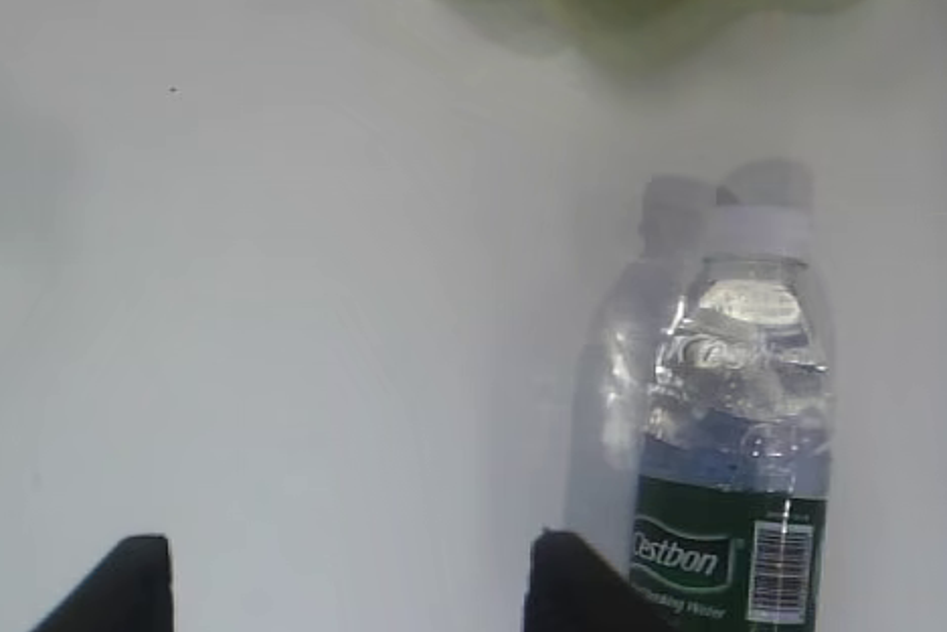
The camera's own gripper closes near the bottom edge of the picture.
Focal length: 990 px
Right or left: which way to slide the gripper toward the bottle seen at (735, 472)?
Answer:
Right
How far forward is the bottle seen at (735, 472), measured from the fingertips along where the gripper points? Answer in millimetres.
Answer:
181 mm
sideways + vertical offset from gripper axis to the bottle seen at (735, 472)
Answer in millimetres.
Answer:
125 mm to the right, then 79 mm down
